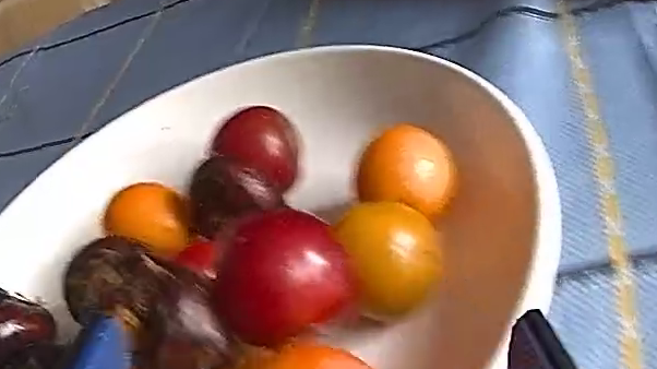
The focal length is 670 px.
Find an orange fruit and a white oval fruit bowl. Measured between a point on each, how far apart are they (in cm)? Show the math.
Orange fruit: pixel (409, 166), depth ≈ 22.4 cm
White oval fruit bowl: pixel (439, 358), depth ≈ 19.1 cm
Offset in the image plane ≈ 5.7 cm
Depth offset = 22.4 − 19.1 = 3.3 cm
Total distance = √(offset in the image plane² + depth offset²) = √(5.7² + 3.3²) = 6.6 cm
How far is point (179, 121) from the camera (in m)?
0.34
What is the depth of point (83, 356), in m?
0.10
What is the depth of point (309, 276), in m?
0.17
